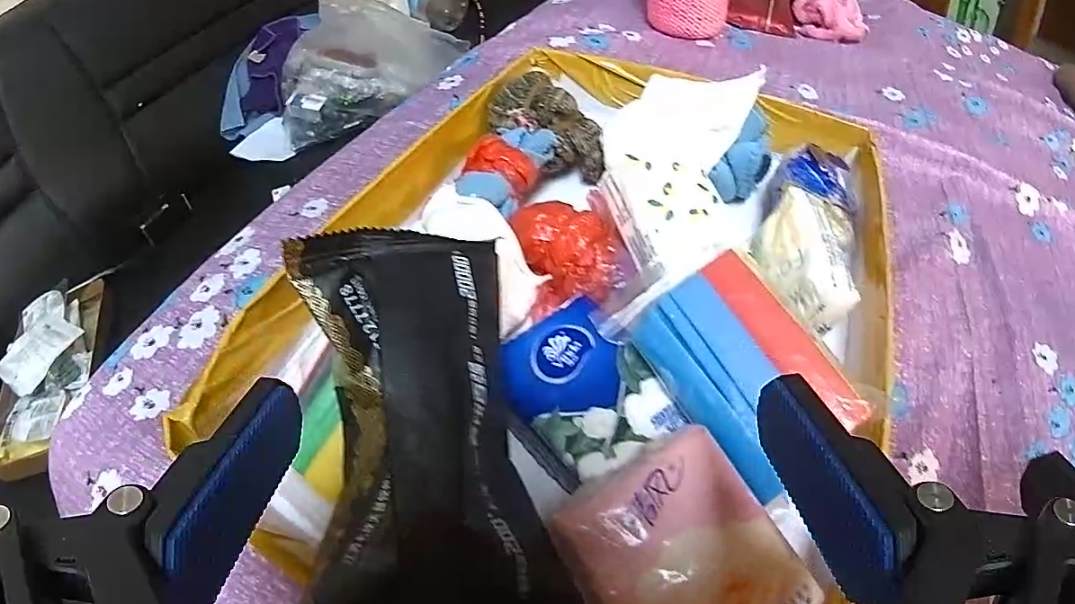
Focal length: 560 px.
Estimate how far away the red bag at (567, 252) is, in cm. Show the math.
Actual span ≈ 4.2 cm
Edge pixels: (527, 263), (618, 239)
Span in the image = √((618 - 527)² + (263 - 239)²) = 94 px
Depth = focal length × actual span / span in the image = 560 × 4.2 / 94 = 25.0 cm
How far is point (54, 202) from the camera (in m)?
0.67
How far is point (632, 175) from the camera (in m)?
0.25
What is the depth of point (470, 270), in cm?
18.2
